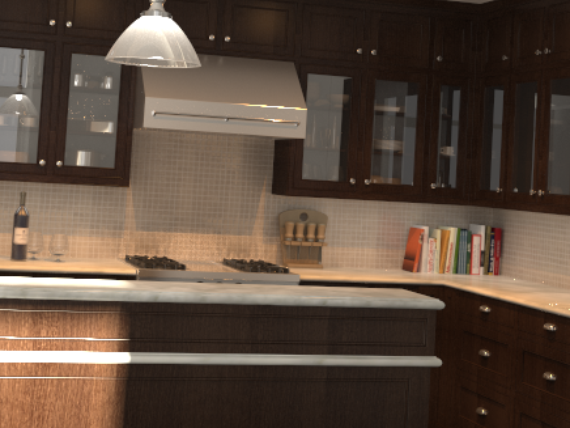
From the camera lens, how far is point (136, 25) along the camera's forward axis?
12.1 ft

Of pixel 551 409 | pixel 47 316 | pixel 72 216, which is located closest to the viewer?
pixel 47 316

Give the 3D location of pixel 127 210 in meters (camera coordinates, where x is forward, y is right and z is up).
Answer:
(6.82, -0.93, 0.03)

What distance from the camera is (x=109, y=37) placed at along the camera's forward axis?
6434 millimetres

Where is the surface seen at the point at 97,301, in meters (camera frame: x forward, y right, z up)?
(3.48, -0.56, -0.26)

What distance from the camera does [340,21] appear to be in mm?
6861

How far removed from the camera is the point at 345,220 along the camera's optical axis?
7.24 metres

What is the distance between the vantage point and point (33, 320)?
343cm

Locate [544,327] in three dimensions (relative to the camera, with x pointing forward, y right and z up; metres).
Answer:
(5.69, 1.25, -0.54)

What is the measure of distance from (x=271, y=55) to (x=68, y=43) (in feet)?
3.89

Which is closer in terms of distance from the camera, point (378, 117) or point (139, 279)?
point (139, 279)

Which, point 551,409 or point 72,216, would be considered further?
point 72,216

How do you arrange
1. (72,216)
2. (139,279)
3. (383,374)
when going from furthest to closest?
(72,216), (139,279), (383,374)

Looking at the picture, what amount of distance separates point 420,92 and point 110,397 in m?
3.98

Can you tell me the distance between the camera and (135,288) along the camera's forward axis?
3.57 m

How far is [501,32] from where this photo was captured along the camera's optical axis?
689 centimetres

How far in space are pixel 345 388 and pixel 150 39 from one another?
1268mm

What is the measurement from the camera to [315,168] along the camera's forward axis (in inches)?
270

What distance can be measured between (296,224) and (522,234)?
140 centimetres

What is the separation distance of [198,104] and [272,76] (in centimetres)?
55

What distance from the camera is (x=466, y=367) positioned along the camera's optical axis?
6.52 metres

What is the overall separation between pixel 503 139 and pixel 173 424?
148 inches

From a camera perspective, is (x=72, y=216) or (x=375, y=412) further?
(x=72, y=216)
